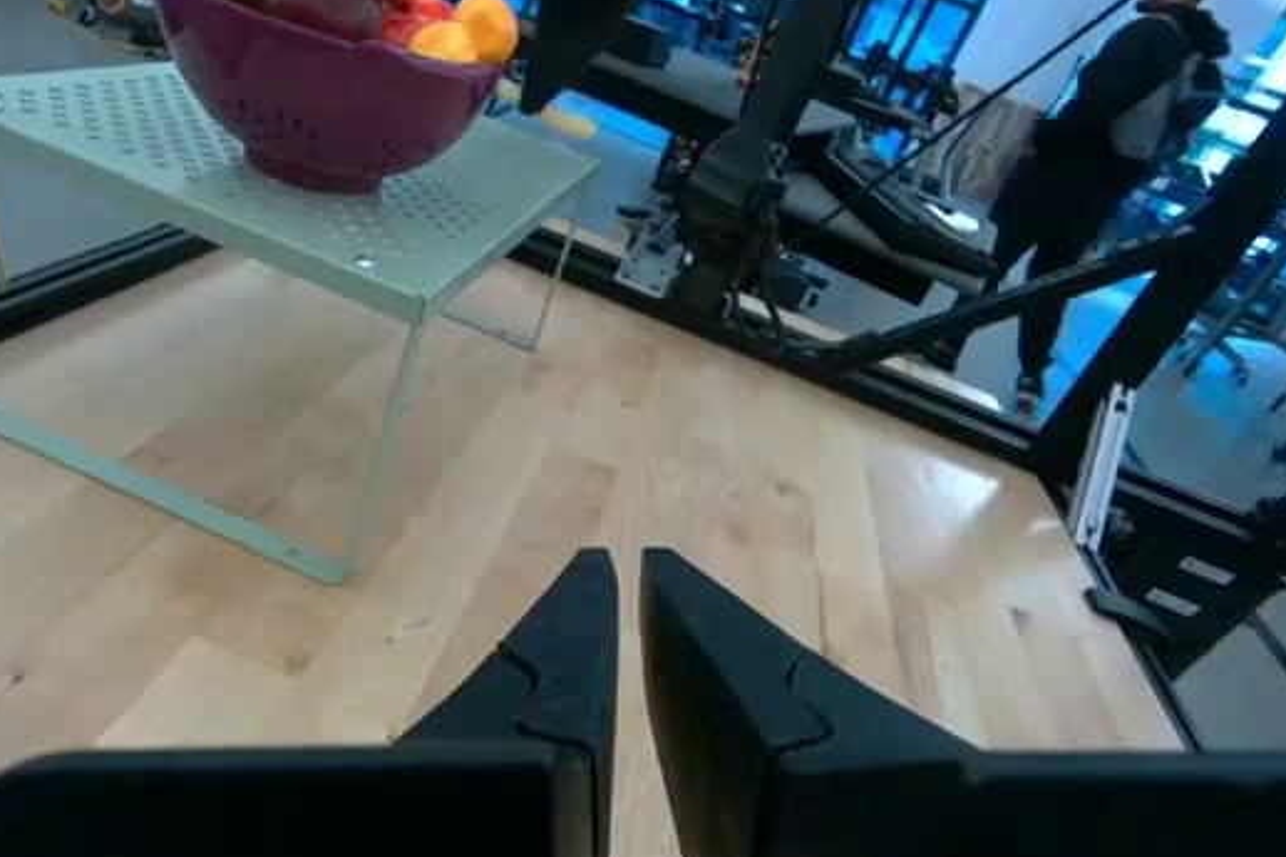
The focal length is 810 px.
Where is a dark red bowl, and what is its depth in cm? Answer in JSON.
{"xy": [346, 113], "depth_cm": 30.9}
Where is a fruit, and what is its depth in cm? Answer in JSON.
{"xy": [500, 43], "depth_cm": 34.1}
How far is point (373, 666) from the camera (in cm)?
34.2
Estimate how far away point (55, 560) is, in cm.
33.7
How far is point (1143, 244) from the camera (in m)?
0.658
